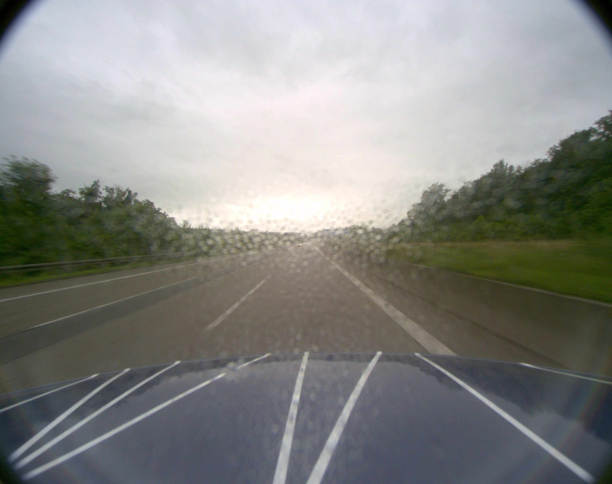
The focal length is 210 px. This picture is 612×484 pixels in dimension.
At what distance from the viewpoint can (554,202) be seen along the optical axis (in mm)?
34323

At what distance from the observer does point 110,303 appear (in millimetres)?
6495

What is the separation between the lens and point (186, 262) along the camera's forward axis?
20.9m

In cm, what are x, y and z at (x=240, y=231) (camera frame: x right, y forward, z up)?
(-1896, 6131, 352)

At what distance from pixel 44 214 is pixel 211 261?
35.7 ft

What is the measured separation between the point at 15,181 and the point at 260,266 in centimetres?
1456

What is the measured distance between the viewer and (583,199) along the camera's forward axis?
30473 millimetres

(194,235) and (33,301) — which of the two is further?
(194,235)

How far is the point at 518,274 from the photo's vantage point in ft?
12.4

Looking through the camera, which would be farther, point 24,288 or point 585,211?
point 585,211

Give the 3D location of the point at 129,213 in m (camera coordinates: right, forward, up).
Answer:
(-18.02, 21.82, 3.07)

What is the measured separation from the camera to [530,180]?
45.1m

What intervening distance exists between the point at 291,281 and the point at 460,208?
66.5 metres

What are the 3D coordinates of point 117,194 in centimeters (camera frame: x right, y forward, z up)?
(-5688, 6431, 1497)

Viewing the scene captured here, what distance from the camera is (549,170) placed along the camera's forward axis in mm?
36570

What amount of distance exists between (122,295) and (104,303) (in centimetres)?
101

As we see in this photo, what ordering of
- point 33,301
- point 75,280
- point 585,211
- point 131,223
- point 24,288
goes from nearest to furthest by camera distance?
point 33,301
point 24,288
point 75,280
point 131,223
point 585,211

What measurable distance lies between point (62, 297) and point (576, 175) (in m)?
54.3

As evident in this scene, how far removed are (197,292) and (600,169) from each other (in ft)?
166

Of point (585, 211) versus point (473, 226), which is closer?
point (585, 211)

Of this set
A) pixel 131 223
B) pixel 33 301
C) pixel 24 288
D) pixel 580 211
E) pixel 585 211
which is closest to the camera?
pixel 33 301

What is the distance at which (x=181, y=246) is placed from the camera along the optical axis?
2758cm

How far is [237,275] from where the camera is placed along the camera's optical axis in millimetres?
11546
